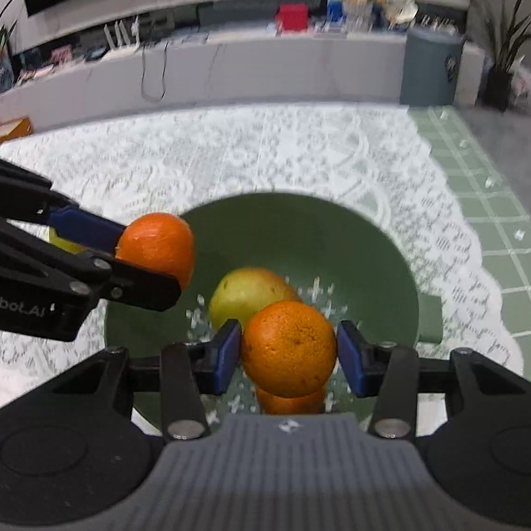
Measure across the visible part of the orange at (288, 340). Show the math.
Actual size: about 4.1 cm
Endpoints: (288, 300), (288, 398)
Size in the image = 398 - 300 = 98 px
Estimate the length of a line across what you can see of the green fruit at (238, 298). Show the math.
Actual size: about 5.7 cm
Endpoints: (209, 314), (281, 277)
Size in the image = sqrt((281 - 209)^2 + (314 - 277)^2) = 81 px
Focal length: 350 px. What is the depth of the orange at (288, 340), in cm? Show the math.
Distance = focal length * actual size / size in the image = 350 * 4.1 / 98 = 14.6 cm
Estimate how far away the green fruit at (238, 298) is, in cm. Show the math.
Distance = focal length * actual size / size in the image = 350 * 5.7 / 81 = 24.6 cm
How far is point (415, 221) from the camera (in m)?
0.363
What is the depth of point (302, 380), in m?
0.133
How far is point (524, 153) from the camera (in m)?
1.248
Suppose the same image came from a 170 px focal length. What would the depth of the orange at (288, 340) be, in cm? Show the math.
Distance = focal length * actual size / size in the image = 170 * 4.1 / 98 = 7.1 cm
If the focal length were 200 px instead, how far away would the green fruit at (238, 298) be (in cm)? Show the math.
Distance = focal length * actual size / size in the image = 200 * 5.7 / 81 = 14.1 cm
